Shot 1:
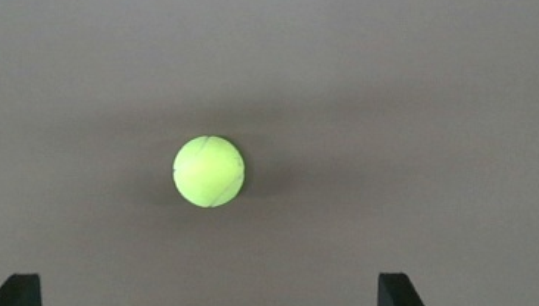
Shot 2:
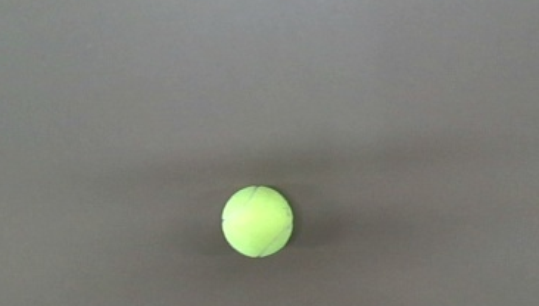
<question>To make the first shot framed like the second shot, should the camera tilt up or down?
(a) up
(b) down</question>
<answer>(a)</answer>
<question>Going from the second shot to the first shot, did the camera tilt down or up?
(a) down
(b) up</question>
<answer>(a)</answer>
